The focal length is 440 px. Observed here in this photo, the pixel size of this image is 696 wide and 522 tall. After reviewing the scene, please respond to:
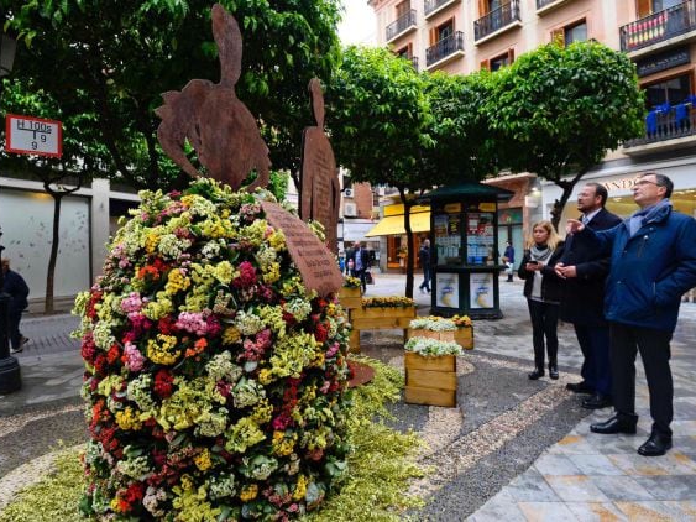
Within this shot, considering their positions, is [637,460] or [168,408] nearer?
[168,408]

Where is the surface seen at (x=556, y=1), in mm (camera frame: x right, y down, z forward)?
(9000, -11152, 18899)

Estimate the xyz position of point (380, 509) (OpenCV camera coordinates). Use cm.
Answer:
(18, 137, 244)

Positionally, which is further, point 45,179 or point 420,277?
point 420,277

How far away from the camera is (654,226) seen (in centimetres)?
319

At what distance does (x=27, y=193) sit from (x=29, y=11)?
12.0 m

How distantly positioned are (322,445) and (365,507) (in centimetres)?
44

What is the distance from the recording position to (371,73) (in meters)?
8.77

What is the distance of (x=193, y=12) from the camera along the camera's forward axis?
5.01 m

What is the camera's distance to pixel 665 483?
2.75m

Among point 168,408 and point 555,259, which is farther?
point 555,259

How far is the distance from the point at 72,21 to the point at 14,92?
292 inches

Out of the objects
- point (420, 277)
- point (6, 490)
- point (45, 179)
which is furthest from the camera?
point (420, 277)

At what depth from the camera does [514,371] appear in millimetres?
5427

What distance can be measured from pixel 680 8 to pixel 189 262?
20.2m

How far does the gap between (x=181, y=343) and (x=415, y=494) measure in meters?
1.65

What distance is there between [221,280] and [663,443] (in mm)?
3311

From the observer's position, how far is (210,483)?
212cm

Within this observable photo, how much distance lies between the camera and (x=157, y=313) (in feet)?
6.76

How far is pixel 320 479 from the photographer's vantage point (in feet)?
8.25

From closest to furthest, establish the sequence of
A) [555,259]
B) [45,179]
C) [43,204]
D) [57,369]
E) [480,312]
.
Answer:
[555,259], [57,369], [480,312], [45,179], [43,204]

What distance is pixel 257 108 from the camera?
23.5ft

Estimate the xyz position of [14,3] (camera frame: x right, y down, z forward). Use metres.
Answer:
(-3.43, -2.65, 4.58)
